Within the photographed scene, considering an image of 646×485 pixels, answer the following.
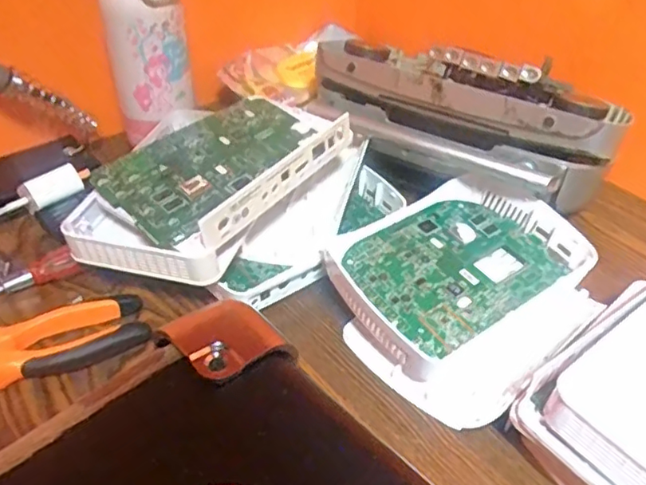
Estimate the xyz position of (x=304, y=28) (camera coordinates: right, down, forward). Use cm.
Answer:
(-2.2, -24.6, 68.3)

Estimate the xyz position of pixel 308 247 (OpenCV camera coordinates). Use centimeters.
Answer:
(-1.1, 0.4, 44.7)

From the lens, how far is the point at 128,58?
0.491 metres

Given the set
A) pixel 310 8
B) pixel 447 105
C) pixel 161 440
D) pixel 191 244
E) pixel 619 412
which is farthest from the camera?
pixel 310 8

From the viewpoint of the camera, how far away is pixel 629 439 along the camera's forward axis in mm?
300

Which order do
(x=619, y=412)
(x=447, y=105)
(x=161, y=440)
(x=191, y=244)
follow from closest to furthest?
(x=161, y=440) → (x=619, y=412) → (x=191, y=244) → (x=447, y=105)

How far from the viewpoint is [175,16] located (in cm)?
48.5

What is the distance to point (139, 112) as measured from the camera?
1.802 ft

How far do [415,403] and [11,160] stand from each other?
0.474 meters

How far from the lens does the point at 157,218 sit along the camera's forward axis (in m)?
0.413

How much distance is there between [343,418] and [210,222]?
24.0 centimetres

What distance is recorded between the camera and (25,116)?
1.792 feet

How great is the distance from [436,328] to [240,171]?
0.181 meters

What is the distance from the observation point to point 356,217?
19.97 inches

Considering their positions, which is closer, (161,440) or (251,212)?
(161,440)

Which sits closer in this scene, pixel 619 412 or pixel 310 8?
pixel 619 412

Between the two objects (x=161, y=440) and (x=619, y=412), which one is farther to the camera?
(x=619, y=412)

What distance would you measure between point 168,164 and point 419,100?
0.710 ft

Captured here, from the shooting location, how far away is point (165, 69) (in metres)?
0.514

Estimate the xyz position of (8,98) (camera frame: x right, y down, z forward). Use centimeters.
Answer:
(-25.2, -11.5, 47.8)

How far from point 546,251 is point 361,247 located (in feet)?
0.475

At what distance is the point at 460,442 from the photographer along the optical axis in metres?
0.373

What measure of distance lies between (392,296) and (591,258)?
15.0 centimetres
